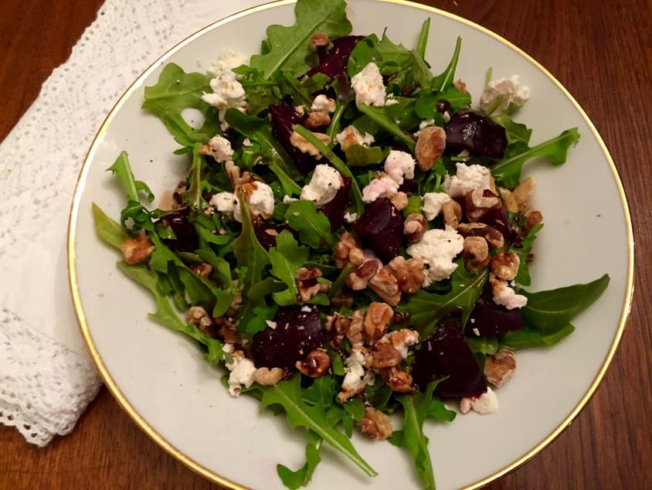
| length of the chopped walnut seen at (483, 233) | 0.022 metres |
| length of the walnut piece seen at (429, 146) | 0.022 metres |
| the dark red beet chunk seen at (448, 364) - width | 0.027 metres |
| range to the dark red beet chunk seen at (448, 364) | 0.368 metres |
